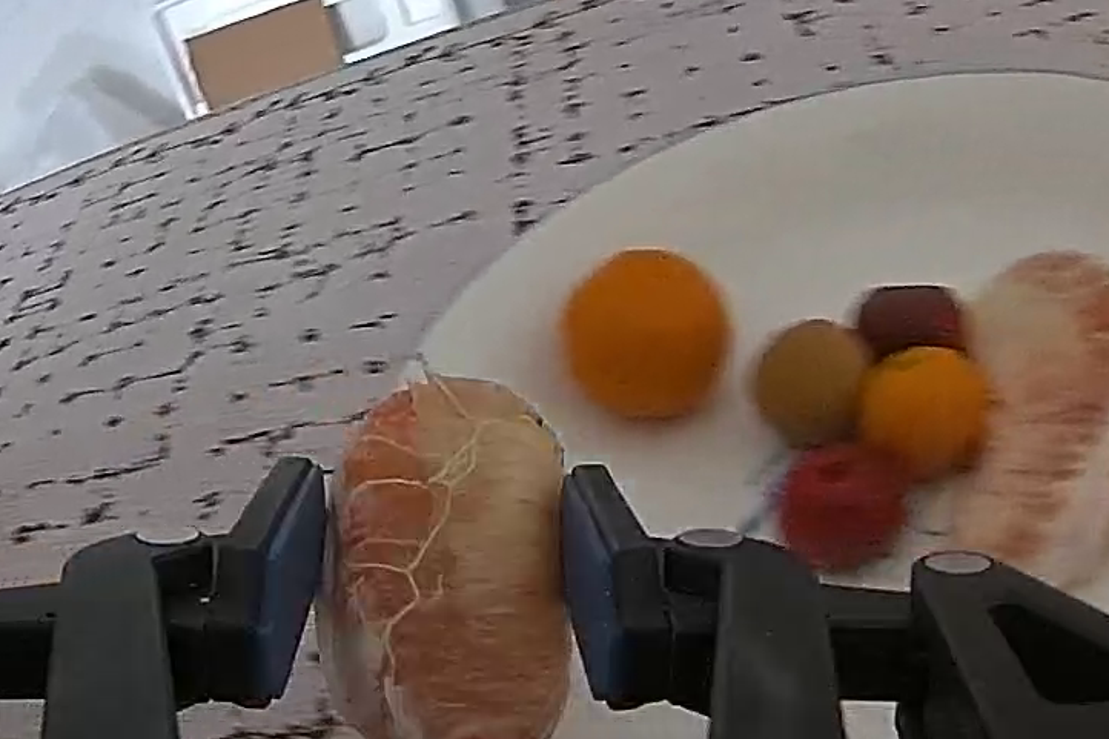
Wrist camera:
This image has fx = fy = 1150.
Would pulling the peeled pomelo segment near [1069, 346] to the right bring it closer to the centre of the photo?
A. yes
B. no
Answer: B. no
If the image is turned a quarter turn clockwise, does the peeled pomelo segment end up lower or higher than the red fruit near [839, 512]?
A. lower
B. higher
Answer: A. lower
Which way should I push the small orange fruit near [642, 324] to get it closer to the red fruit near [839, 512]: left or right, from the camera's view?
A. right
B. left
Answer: A. right
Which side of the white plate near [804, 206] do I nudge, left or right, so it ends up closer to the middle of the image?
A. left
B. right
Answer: B. right
